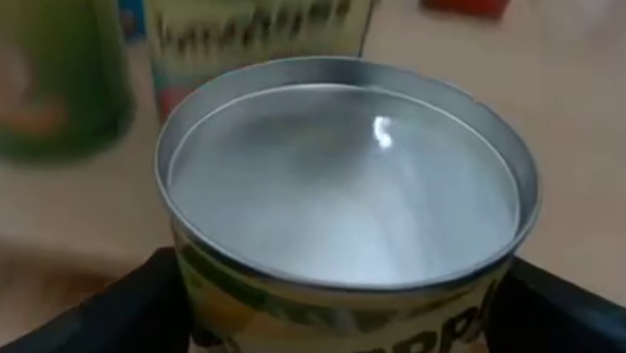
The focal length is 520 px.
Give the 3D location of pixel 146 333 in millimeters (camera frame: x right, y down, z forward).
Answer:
(-25, 23, 76)

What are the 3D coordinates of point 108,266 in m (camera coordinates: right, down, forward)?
(-0.068, 0.030, 0.167)

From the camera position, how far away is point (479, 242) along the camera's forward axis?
0.256 ft

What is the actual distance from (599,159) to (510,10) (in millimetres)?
226

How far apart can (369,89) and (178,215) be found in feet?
0.172

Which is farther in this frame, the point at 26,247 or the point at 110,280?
the point at 110,280

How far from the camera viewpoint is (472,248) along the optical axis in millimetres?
77

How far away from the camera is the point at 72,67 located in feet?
0.561

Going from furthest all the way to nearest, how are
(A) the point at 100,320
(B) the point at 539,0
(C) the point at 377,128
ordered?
(B) the point at 539,0 > (C) the point at 377,128 > (A) the point at 100,320

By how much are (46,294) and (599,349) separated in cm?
18.6

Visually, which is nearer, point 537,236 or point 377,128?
point 377,128

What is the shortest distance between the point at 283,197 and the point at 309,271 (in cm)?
1.6

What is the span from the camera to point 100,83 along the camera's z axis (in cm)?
18.4

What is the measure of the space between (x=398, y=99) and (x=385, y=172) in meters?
0.023

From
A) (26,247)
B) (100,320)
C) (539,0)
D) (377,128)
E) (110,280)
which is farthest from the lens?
(539,0)

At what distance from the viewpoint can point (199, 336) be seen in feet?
0.295

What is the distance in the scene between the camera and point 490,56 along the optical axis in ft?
0.933

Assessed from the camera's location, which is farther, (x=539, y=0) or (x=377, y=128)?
(x=539, y=0)

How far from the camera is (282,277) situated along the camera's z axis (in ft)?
0.219

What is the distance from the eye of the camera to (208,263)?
72 mm

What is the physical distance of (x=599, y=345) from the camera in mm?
70

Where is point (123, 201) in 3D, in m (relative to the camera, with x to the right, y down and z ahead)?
(-0.068, 0.009, 0.183)
